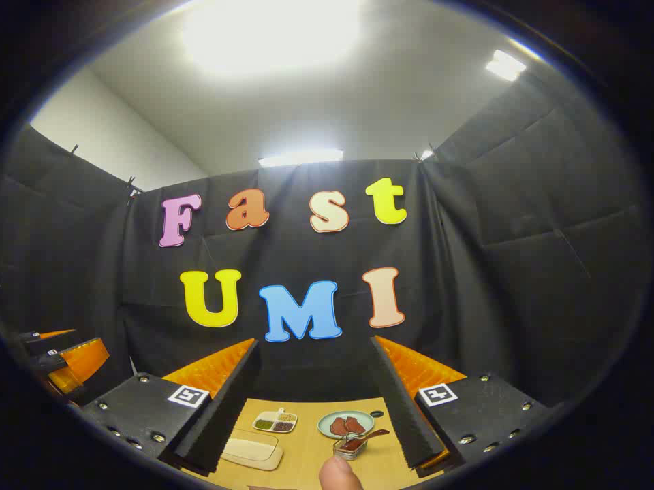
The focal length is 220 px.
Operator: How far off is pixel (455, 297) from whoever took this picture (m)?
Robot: That's 0.825 m.
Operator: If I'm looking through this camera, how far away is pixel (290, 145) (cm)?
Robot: Close to 257.9 cm.
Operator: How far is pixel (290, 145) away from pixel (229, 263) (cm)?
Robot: Roughly 226.2 cm in a straight line.
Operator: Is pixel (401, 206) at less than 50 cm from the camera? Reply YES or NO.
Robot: NO
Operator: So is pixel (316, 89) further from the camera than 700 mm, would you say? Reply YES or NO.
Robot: YES
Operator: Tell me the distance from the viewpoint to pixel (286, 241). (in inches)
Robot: That's 39.8 in.
